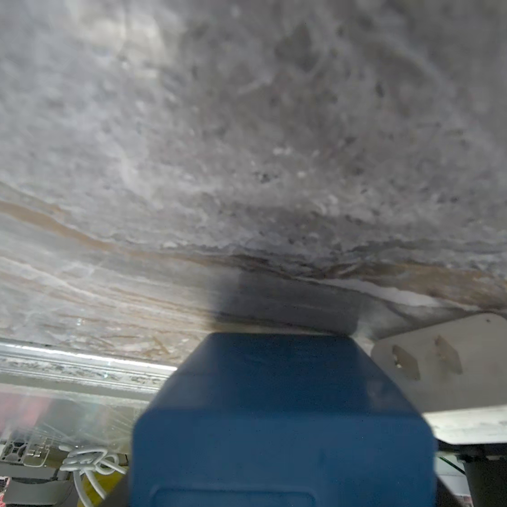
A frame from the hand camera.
The distance from the fingertips to the blue cube socket is 3.9cm.
